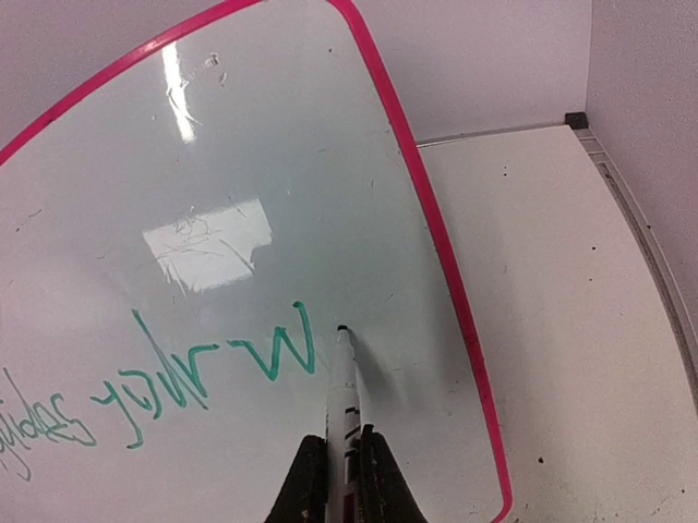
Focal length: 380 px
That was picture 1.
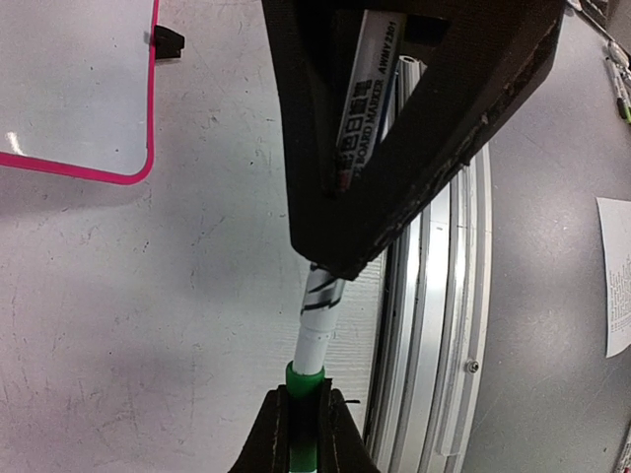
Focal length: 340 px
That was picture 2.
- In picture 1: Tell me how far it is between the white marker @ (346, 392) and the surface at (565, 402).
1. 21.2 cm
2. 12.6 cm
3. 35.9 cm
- 1.
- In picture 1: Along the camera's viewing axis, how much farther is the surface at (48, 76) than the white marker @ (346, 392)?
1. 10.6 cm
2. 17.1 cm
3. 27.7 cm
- 3.
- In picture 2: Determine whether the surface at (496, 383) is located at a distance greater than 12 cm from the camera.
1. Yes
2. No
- 1.
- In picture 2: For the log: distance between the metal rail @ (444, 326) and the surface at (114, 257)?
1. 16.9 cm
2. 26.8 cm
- 2.
